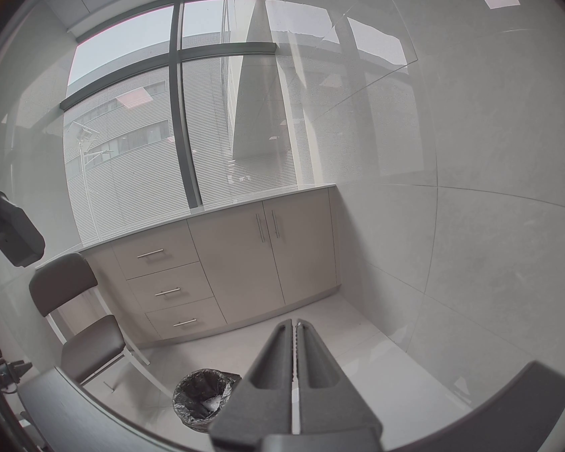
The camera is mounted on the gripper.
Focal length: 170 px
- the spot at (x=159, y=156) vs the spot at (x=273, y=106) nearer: the spot at (x=159, y=156)
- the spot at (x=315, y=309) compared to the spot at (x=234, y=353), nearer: the spot at (x=234, y=353)
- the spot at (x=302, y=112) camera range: 103 cm
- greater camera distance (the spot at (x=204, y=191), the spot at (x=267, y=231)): the spot at (x=204, y=191)
